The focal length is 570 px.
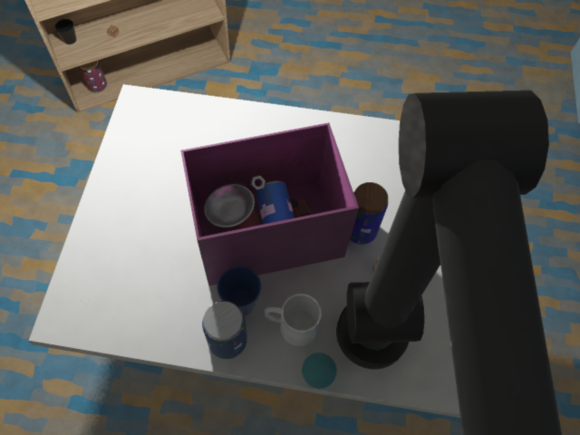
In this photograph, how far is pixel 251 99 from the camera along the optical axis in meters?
2.483

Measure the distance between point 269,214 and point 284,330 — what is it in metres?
0.230

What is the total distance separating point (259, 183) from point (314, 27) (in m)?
1.662

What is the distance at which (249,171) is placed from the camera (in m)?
1.213

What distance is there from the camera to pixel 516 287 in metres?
0.523

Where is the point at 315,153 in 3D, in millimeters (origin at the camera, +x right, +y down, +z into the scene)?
(55, -136, 1215)

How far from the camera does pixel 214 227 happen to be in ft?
4.138

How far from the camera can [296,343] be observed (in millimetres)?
1133

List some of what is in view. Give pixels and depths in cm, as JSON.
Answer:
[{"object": "cup", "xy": [240, 288], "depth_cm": 119.0}, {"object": "bowl", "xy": [229, 205], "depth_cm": 114.0}, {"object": "jar", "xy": [369, 212], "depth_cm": 112.9}, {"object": "ball", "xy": [319, 370], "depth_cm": 105.8}]

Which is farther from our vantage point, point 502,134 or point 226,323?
point 226,323

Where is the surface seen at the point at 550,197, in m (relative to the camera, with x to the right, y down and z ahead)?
(1.029, -0.081, 2.294)

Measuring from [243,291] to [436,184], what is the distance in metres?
0.693

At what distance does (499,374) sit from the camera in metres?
0.505

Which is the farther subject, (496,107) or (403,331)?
(403,331)

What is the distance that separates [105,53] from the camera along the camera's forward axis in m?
2.236

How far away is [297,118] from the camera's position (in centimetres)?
141.5

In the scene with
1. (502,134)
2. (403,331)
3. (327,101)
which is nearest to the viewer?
(502,134)

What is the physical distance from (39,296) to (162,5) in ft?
4.199
